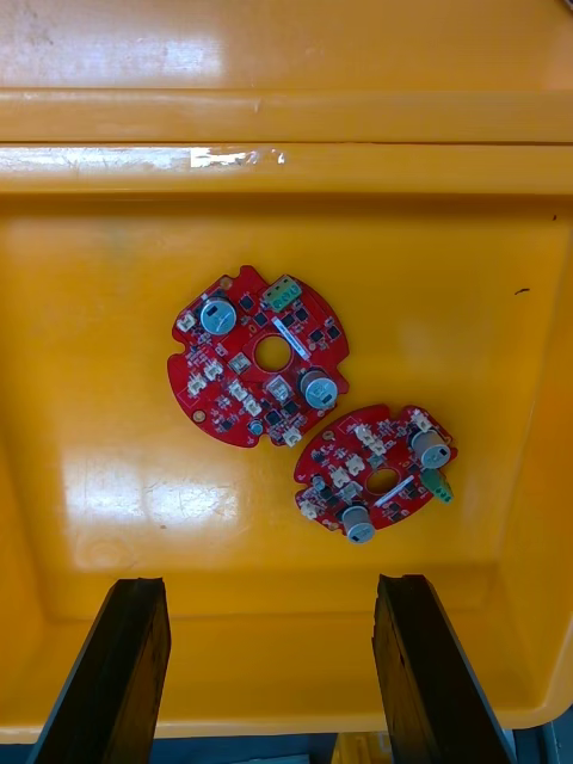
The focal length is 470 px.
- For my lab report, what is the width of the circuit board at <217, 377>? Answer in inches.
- about 3.6 inches
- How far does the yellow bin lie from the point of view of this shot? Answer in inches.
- about 6.3 inches
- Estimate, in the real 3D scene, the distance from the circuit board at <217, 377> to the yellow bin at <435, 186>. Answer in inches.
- about 5.2 inches
